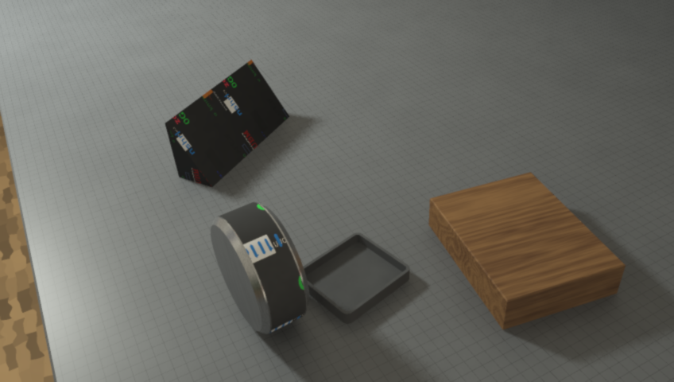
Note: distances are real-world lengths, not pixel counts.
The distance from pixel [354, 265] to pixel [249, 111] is 22.4 centimeters.
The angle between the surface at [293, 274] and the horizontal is 62°.
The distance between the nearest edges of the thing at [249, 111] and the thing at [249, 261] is 12.4 centimeters.
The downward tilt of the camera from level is 38°.
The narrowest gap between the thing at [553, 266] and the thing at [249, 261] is 12.0 centimeters.
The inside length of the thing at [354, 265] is 6.1 centimeters.
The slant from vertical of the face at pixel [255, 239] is 68°.
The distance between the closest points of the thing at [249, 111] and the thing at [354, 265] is 14.7 centimeters.
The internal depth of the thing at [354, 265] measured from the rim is 0.8 centimeters.
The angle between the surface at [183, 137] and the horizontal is 56°.
